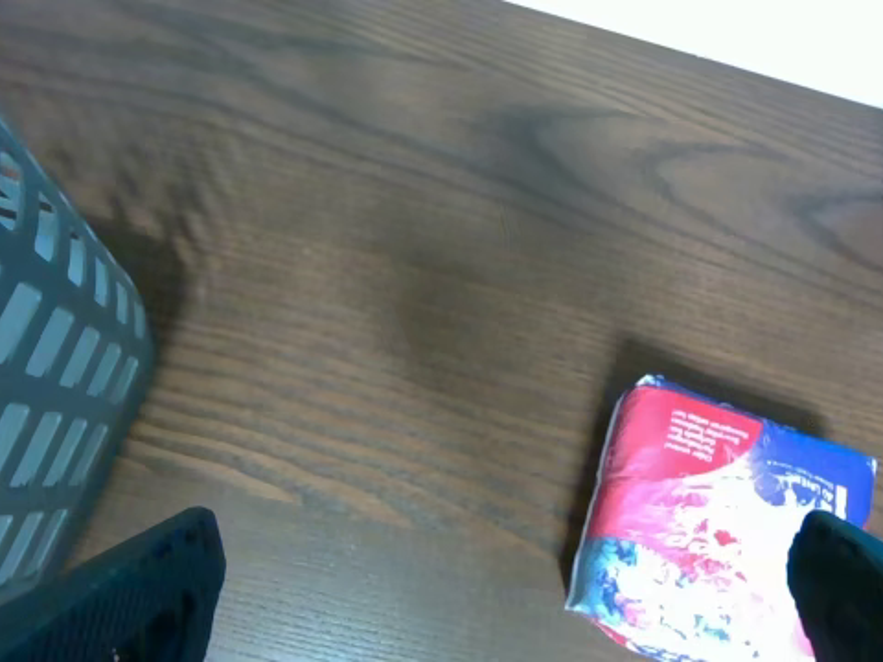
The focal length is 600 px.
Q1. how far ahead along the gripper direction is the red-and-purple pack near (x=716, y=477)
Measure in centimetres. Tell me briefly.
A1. Roughly 15 cm ahead of the tips.

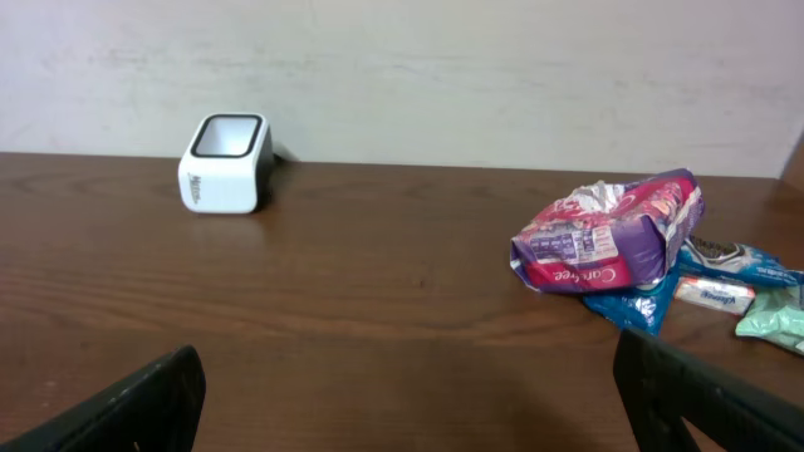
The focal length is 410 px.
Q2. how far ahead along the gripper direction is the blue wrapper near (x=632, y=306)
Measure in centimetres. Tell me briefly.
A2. Roughly 20 cm ahead of the tips.

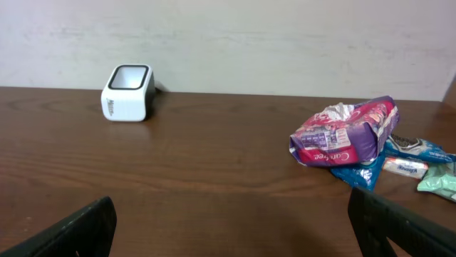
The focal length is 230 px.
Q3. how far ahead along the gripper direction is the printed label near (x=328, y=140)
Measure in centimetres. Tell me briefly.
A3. Roughly 22 cm ahead of the tips.

